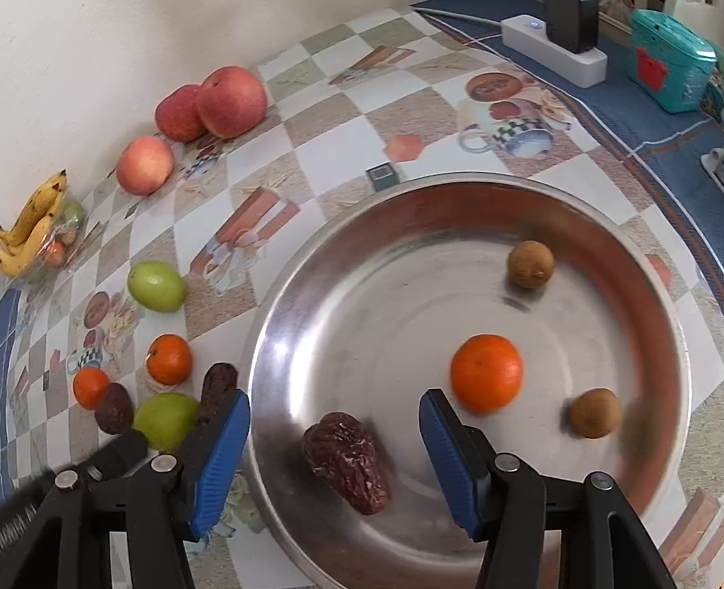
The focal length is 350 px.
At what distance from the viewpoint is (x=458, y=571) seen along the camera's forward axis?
0.125 m

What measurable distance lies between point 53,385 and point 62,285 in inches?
5.73

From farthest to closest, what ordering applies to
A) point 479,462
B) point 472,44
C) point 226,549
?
1. point 472,44
2. point 226,549
3. point 479,462

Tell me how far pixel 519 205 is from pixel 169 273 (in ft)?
0.797

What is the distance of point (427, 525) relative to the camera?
146 millimetres

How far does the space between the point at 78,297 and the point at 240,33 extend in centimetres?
40.5

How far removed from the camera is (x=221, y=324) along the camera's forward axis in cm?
23.5

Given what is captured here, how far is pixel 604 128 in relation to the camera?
7.90 inches

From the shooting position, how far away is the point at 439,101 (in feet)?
0.822

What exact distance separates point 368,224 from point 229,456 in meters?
0.148

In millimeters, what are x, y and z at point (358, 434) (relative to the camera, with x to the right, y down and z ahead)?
(-1, 64, 150)

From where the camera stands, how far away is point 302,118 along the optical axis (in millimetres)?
295

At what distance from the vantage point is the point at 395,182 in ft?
0.778

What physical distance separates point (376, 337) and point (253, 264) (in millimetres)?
111

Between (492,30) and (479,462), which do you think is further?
(492,30)

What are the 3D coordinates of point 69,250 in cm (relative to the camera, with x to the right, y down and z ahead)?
(-42.8, -7.1, 37.3)

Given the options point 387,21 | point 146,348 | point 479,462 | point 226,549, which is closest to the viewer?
point 479,462

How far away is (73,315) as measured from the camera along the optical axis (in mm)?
305

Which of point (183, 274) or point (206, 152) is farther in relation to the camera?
point (206, 152)

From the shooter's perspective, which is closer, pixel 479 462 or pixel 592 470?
pixel 479 462

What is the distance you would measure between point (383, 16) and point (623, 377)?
0.465 metres

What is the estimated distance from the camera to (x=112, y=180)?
0.414 meters

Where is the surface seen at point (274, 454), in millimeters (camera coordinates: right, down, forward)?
(-45, 83, 162)
